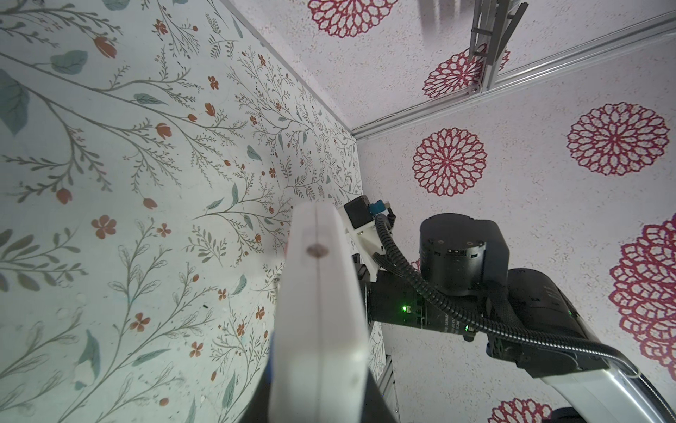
The surface at (x=369, y=134) from the surface at (x=599, y=14), distance? 57.7 cm
Need depth of the surface at (x=276, y=29) from the camera. 47.3 cm
what depth is the surface at (x=172, y=357) at 21.8 cm
farther from camera: the surface at (x=515, y=345) than the surface at (x=369, y=134)? no
Tell which is farther away: the surface at (x=110, y=232) or the surface at (x=599, y=14). the surface at (x=599, y=14)
Report the point-to-point distance between the surface at (x=110, y=232) and the surface at (x=276, y=29). 46.1 cm
